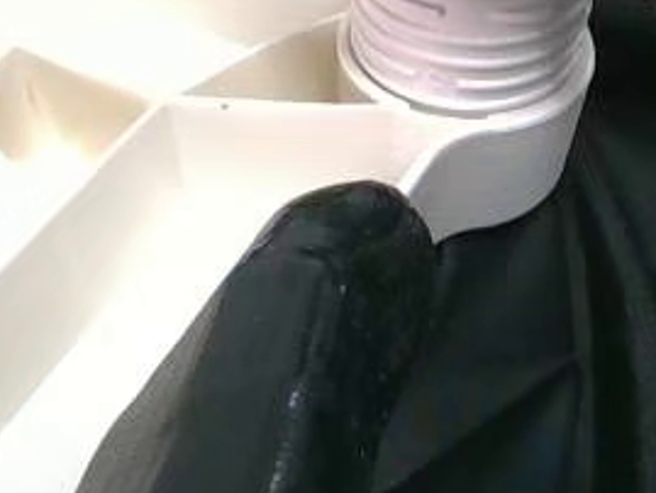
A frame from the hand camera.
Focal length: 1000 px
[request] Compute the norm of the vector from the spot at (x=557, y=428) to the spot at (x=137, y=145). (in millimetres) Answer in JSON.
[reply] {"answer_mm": 86}
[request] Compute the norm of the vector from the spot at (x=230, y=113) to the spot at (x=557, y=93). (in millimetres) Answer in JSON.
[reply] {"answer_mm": 59}
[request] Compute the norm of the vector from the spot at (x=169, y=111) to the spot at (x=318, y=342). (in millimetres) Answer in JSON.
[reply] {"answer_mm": 111}
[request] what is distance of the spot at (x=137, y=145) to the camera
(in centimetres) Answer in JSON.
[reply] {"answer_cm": 16.9}
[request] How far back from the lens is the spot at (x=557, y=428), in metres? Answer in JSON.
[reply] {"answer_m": 0.173}
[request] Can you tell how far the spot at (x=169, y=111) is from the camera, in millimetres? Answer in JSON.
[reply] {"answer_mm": 174}
